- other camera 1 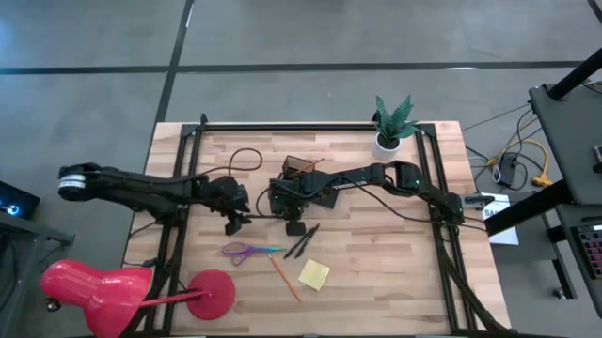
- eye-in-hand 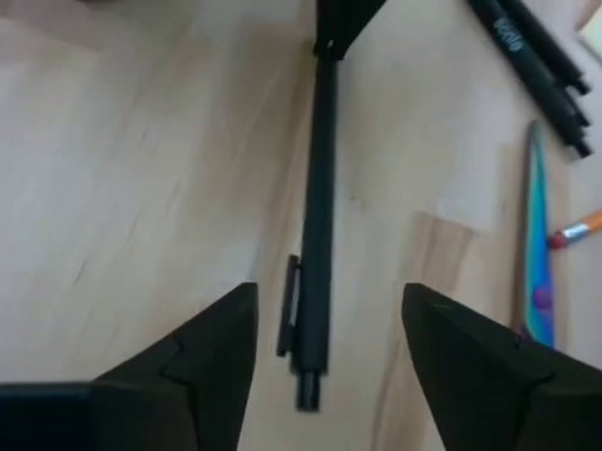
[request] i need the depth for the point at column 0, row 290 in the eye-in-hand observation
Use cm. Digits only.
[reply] 12.1
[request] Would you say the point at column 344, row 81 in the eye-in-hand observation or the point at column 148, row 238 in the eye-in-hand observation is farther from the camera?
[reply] point at column 344, row 81 in the eye-in-hand observation
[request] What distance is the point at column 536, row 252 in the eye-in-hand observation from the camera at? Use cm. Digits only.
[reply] 18.3
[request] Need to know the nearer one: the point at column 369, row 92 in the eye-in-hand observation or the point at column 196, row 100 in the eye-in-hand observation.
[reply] point at column 196, row 100 in the eye-in-hand observation
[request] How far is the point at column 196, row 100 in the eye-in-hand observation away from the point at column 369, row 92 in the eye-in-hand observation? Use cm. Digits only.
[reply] 7.6
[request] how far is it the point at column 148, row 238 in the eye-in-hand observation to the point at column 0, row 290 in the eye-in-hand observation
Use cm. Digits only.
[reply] 4.6
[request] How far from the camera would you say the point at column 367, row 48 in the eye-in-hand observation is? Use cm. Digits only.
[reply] 18.7
